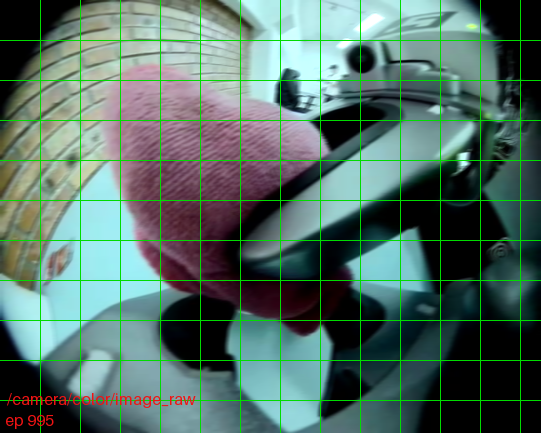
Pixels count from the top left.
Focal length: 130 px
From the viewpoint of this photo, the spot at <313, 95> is 1.47 m away.
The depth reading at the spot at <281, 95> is 1.62 m.
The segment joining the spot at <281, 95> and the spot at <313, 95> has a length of 0.50 m.
